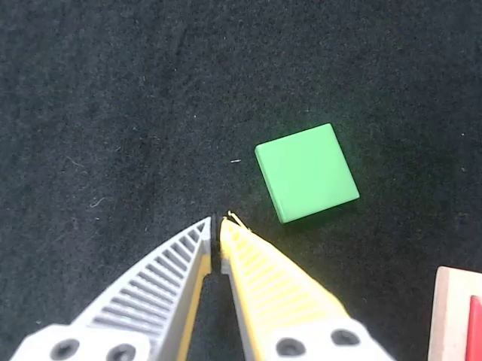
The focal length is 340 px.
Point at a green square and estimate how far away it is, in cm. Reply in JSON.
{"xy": [306, 172], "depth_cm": 14.5}
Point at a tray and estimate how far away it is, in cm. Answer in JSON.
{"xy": [452, 316], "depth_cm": 14.1}
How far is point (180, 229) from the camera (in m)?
0.147
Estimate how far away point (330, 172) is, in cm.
14.5
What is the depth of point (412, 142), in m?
0.159
